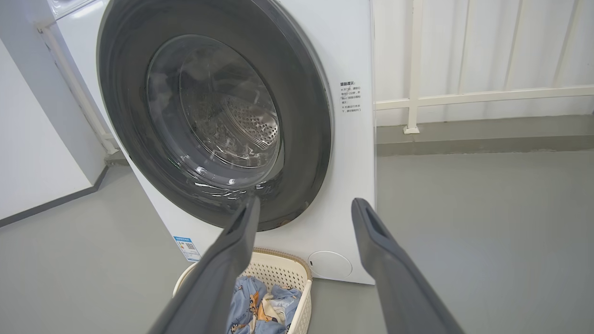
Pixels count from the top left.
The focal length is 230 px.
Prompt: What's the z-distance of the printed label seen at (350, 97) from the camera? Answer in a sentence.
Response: The depth at the printed label seen at (350, 97) is 34.5 cm.

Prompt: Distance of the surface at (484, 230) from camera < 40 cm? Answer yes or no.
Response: No.

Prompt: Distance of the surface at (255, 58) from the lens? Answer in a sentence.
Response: The surface at (255, 58) has a depth from the camera of 33.1 cm.

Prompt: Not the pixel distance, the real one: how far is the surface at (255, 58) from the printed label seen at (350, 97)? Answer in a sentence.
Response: The vector from the surface at (255, 58) to the printed label seen at (350, 97) has a length of 15.1 cm.

